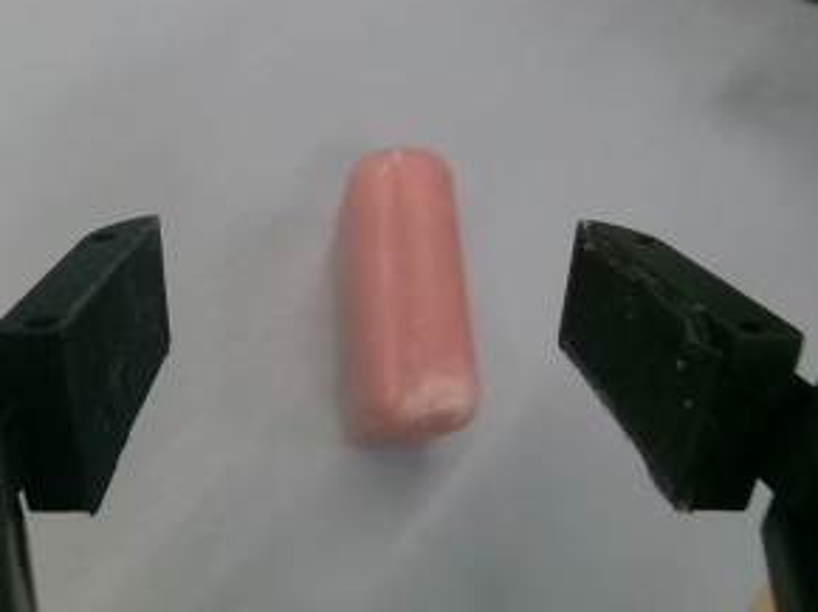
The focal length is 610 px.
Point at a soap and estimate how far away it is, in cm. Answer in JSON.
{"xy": [413, 384], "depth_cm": 14.6}
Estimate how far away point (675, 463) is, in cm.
7.9
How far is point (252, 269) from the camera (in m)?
0.209
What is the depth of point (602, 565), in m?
0.187
